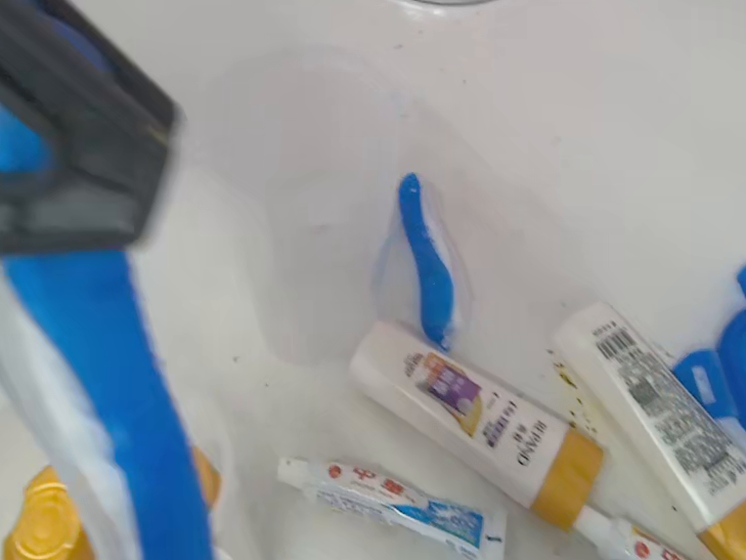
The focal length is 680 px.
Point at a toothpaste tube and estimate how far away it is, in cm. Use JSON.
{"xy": [345, 486], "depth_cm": 31.0}
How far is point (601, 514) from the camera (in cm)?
30.2
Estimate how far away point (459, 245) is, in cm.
40.0
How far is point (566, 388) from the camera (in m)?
0.347
